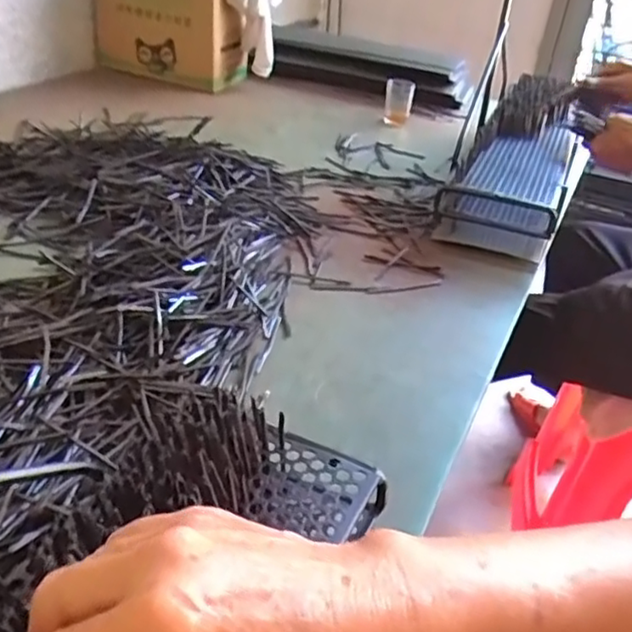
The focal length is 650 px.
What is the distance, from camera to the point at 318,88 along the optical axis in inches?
57.62

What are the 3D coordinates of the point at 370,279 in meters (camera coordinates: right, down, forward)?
(0.066, -0.044, 0.777)

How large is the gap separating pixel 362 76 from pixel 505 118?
0.577 m

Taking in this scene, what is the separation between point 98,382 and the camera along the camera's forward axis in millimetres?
550

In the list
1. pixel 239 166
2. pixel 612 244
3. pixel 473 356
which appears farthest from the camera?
pixel 612 244

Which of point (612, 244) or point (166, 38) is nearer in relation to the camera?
point (612, 244)

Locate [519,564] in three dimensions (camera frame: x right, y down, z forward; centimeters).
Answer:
(7.8, 9.5, 24.8)

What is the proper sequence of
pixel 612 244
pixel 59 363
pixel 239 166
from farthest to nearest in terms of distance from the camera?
pixel 612 244, pixel 239 166, pixel 59 363

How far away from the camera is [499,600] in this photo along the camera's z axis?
22.5 centimetres

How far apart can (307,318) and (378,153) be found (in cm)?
56.9

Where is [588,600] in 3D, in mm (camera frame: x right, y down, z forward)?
(101, 106, 240)

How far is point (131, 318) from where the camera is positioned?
25.14 inches

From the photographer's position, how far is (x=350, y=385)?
60.2 centimetres

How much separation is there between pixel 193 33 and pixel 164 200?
0.741 metres

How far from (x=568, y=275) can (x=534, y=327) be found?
0.349 m

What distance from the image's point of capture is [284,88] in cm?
146.5

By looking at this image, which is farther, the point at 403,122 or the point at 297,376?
the point at 403,122

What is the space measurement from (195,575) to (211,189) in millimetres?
779

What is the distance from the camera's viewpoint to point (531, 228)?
828mm

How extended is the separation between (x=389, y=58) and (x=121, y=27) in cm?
60.8

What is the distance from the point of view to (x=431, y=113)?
139.4 cm

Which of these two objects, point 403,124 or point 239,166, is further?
point 403,124

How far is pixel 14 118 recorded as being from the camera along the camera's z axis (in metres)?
1.174
